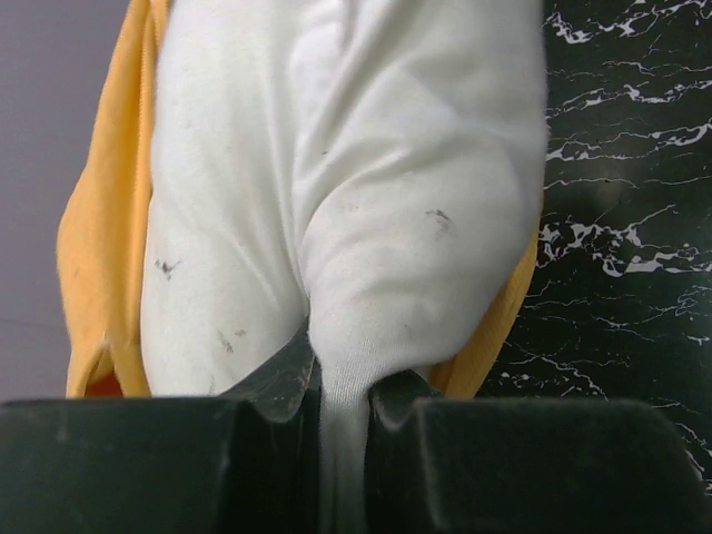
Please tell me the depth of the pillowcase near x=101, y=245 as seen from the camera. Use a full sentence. The distance from the camera to the pillowcase near x=101, y=245 is 19 cm.
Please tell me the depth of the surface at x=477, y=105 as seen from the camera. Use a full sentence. The distance from the camera to the surface at x=477, y=105 is 13 cm.
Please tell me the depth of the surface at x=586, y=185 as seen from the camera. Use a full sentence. The distance from the camera to the surface at x=586, y=185 is 48 cm.
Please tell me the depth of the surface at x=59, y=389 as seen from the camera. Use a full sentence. The distance from the camera to the surface at x=59, y=389 is 51 cm.
